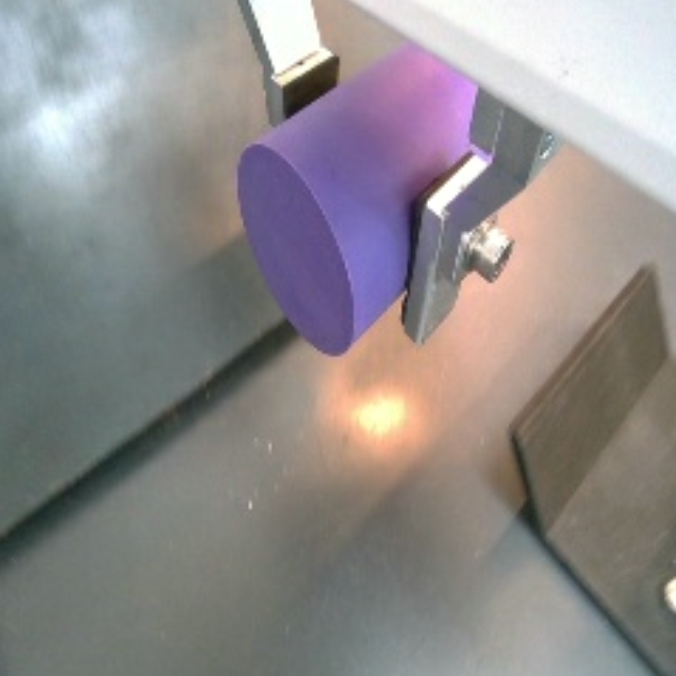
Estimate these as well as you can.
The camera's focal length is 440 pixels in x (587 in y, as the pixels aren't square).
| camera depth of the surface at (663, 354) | 24 centimeters |
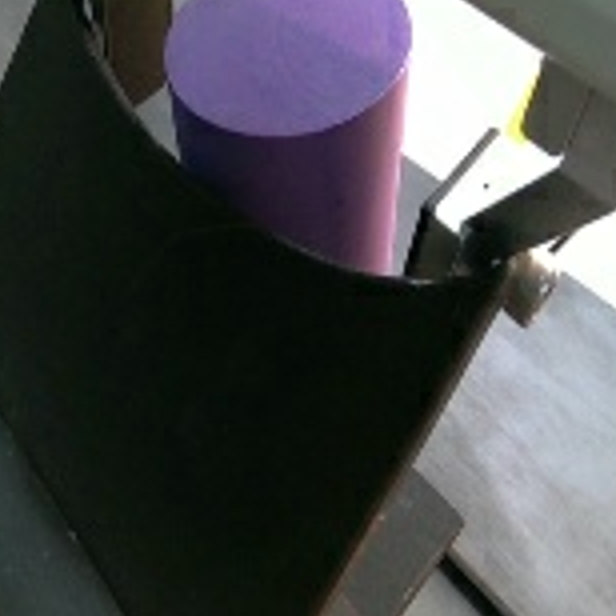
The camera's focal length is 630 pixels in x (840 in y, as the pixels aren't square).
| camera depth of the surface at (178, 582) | 11 centimeters |
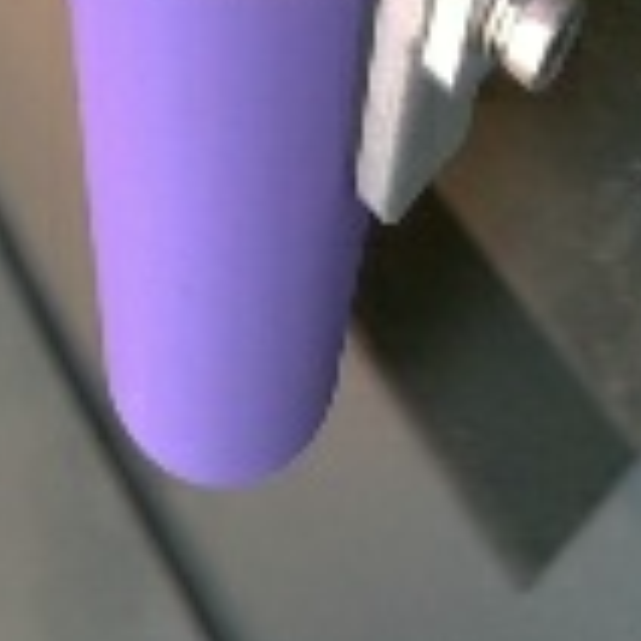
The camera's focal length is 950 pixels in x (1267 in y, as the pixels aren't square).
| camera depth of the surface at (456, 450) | 25 centimeters |
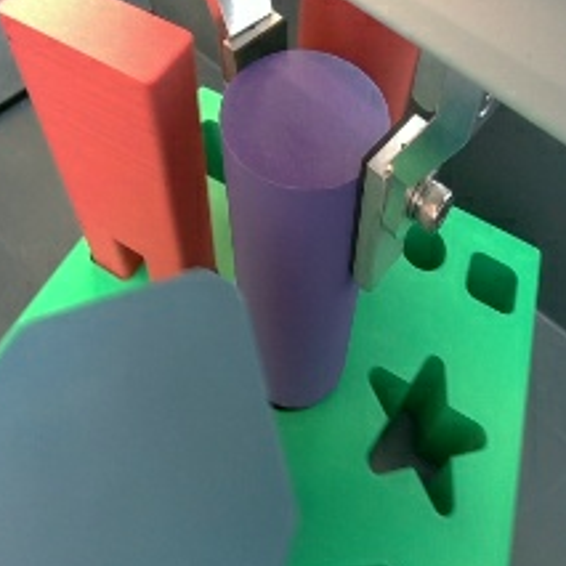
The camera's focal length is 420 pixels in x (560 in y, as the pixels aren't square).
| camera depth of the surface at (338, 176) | 12 centimeters |
